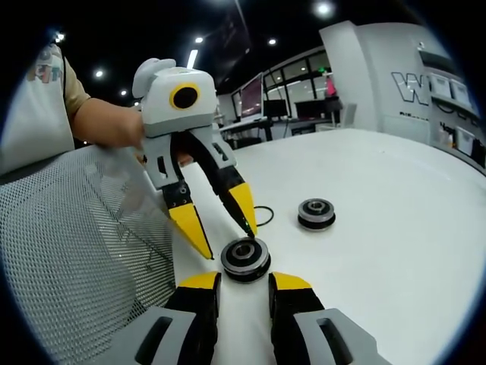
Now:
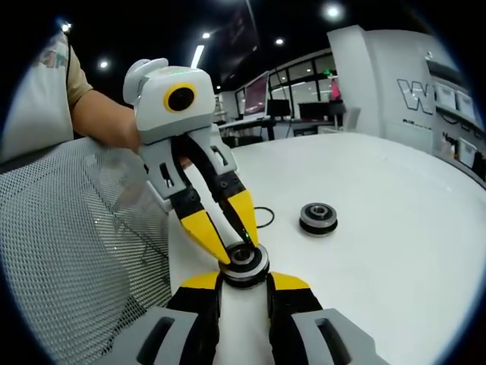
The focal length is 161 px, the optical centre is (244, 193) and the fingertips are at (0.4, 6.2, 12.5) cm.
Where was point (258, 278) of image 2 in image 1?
[260, 272]
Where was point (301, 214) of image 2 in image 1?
[299, 210]
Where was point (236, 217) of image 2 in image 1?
[236, 206]
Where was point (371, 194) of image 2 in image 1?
[369, 187]
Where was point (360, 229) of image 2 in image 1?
[359, 222]
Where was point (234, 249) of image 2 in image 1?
[235, 245]
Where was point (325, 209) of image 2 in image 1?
[322, 204]
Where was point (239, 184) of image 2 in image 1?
[239, 177]
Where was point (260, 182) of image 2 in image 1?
[259, 183]
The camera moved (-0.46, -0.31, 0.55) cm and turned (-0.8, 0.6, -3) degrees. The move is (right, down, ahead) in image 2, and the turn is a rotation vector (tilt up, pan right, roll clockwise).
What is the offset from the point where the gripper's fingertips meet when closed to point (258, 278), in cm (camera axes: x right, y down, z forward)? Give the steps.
In image 1: (260, 272)
Lens distortion: small
Corrected for the turn = (260, 272) rotated by (0.8, -0.6, 3) degrees = (254, 270)
Parallax in y = 270 − 278 = -8 px, too small to triangulate
Estimated depth ≈ 11.3 cm
Right of the camera ≈ 1.1 cm
Down from the camera ≈ 6.6 cm
Offset = (right, down, depth) − fingertips = (1.1, 6.6, 11.3) − (0.4, 6.2, 12.5) = (0.7, 0.4, -1.2) cm
If I closed now, would that point be between the fingertips? yes
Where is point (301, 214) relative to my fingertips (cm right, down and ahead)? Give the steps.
In image 1: (299, 210)
Lens distortion: small
Corrected for the turn = (299, 210) rotated by (0.8, -0.6, 3) degrees = (296, 210)
Parallax in x = 296 − 301 = -5 px, too small to triangulate
Estimated depth ≈ 16.6 cm
Right of the camera ≈ 6.2 cm
Down from the camera ≈ 2.2 cm
Offset = (right, down, depth) − fingertips = (6.2, 2.2, 16.6) − (0.4, 6.2, 12.5) = (5.8, -4.0, 4.1) cm
If I closed now, would that point be between the fingertips? no
